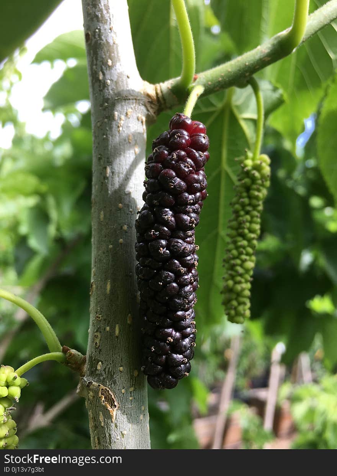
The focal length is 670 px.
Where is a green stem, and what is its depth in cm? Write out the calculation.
Pixel: (258, 118)
Edges: (252, 76), (256, 160)
Span in the image = √((256 - 252)² + (160 - 76)²) = 84 px
Physical span ≈ 2.8 cm
Distance from the camera = focal length × physical span / span in the image = 670 × 2.8 / 84 = 22.3 cm
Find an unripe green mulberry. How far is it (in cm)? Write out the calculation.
Pixel: (244, 234)
Edges: (233, 321), (251, 154)
Span in the image = √((251 - 233)² + (321 - 154)²) = 168 px
Physical span ≈ 5.5 cm
Distance from the camera = focal length × physical span / span in the image = 670 × 5.5 / 168 = 21.9 cm
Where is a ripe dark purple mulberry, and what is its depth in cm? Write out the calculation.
Pixel: (171, 250)
Edges: (162, 387), (179, 115)
Span in the image = √((179 - 162)² + (387 - 115)²) = 273 px
Physical span ≈ 7.3 cm
Distance from the camera = focal length × physical span / span in the image = 670 × 7.3 / 273 = 17.9 cm
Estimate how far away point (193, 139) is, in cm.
18.4
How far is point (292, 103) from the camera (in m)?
0.287
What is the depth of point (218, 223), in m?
0.274
